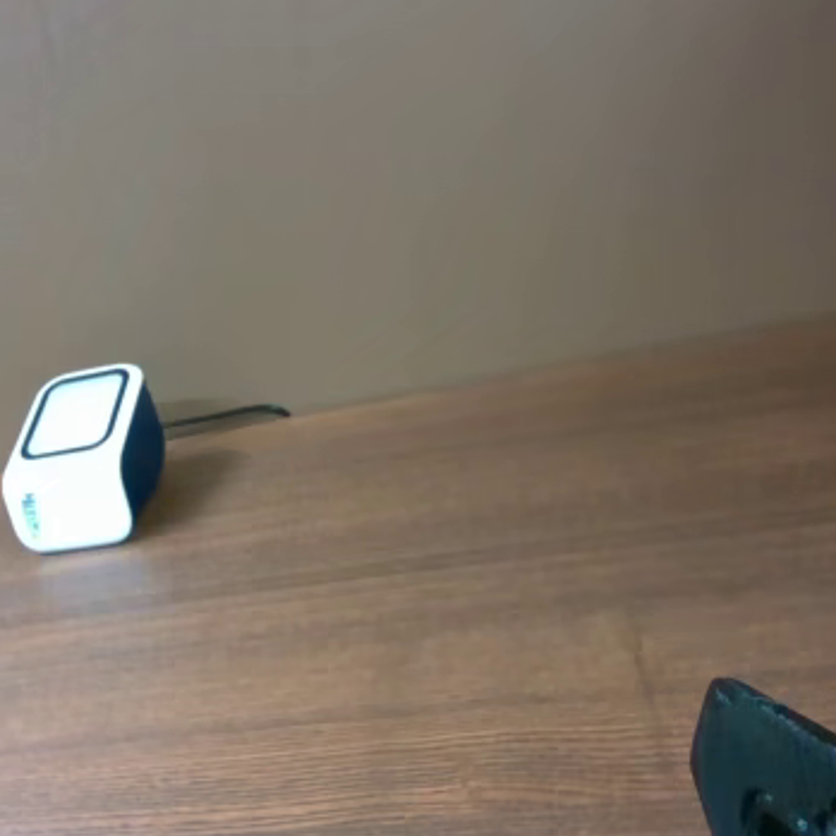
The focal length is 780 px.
How far does the arm still need to advance before the fingertips are even with the white barcode scanner seen at (80, 461) (metres)? Tell me briefly. I'd say 0.385 m.
Side of the white barcode scanner seen at (80, 461) with respect to the end effector: left or right? Tell me briefly. Left!
